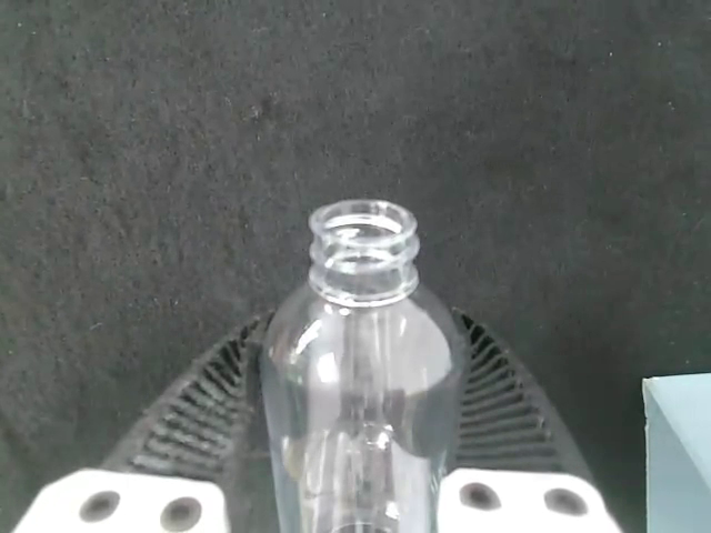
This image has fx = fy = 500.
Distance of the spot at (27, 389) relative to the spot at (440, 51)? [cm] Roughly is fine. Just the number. 23
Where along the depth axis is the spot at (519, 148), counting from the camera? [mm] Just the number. 207
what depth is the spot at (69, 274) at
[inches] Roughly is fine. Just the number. 8
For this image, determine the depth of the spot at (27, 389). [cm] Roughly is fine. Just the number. 22
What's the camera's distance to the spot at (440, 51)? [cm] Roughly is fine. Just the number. 20
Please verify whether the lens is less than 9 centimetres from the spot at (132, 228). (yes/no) No.
